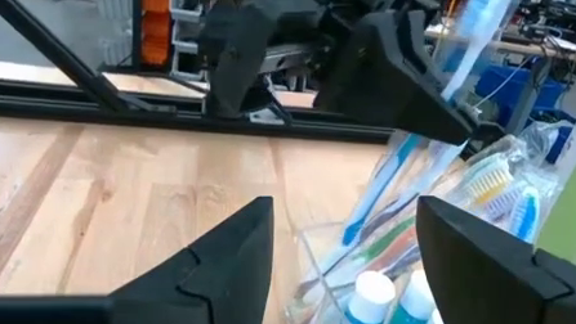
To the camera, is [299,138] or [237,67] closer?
[237,67]

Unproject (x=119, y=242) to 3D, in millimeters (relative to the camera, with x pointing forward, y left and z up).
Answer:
(369, 146, -69)

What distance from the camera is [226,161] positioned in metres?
0.514

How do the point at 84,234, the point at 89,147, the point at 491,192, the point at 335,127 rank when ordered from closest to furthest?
the point at 491,192, the point at 84,234, the point at 89,147, the point at 335,127

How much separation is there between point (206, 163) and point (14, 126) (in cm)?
23.3

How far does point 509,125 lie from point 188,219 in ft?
9.909

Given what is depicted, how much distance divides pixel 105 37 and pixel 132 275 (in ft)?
8.404

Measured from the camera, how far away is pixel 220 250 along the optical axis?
0.074m

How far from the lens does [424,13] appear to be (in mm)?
263

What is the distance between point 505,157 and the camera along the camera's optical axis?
0.790 feet

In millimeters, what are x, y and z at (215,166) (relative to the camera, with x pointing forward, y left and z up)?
(501, 85, -5)

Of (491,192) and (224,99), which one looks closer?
(224,99)

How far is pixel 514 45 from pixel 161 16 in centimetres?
198.1

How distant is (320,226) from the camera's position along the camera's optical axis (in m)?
0.430

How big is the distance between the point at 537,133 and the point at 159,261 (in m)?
0.298

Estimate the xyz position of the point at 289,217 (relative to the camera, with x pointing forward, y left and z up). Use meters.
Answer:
(0.438, -0.002, -0.058)

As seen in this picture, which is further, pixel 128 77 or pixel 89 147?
pixel 128 77

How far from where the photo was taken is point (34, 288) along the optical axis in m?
0.315

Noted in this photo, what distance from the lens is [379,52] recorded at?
0.664 feet

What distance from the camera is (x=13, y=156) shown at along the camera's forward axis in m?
0.452

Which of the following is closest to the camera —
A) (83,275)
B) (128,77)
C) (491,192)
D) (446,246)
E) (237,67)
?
(446,246)

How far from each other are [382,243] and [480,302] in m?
0.216

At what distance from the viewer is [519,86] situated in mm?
2854
